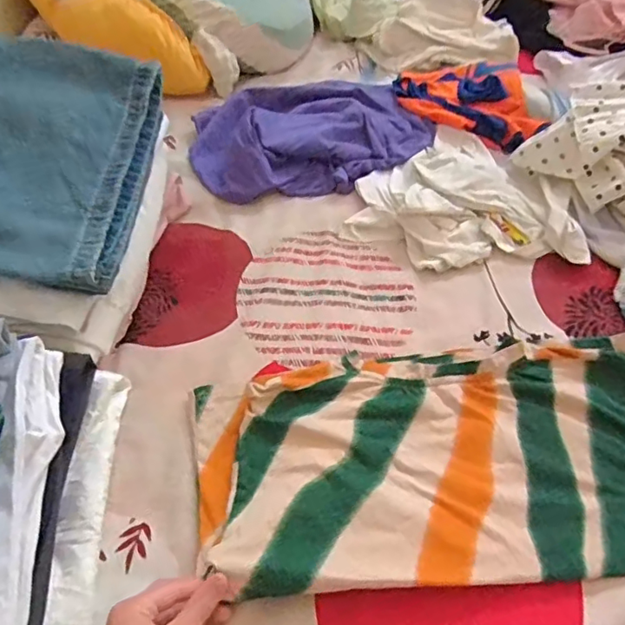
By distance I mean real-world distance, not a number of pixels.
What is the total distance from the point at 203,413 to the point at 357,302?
0.236m

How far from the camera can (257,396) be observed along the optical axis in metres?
0.581

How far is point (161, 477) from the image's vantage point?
1.807 ft

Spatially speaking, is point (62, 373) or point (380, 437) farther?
point (380, 437)

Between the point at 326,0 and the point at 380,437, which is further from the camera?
the point at 326,0

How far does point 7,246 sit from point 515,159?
0.689 meters

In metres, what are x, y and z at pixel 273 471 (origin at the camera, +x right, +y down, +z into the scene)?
(-0.038, 0.155, 0.540)

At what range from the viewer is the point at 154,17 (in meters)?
0.914

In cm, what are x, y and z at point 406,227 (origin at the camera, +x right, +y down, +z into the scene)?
(12.8, -11.5, 75.2)

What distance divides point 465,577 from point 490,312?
1.047 feet

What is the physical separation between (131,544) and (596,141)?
2.490ft

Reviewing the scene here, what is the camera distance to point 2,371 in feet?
1.525

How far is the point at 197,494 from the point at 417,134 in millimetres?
641

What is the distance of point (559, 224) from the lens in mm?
725

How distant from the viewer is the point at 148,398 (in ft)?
1.978

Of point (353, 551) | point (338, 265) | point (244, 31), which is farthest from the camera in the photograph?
point (244, 31)

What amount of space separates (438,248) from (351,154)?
220mm

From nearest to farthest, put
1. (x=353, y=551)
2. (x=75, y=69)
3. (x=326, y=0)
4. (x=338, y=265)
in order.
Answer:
(x=353, y=551), (x=75, y=69), (x=338, y=265), (x=326, y=0)

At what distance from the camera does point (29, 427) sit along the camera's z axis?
0.456m

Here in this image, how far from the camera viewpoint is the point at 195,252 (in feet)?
2.439

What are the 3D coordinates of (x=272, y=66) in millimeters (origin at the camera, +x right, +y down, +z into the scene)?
(-77, -472, 1065)

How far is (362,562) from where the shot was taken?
475mm

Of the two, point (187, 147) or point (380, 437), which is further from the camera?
point (187, 147)
